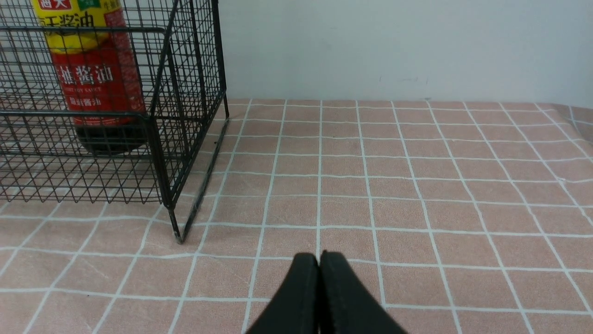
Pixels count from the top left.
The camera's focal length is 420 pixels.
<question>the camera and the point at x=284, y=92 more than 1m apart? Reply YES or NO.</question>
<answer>NO</answer>
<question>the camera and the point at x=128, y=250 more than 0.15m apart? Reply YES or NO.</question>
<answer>YES</answer>
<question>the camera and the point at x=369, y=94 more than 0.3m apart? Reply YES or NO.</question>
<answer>YES</answer>
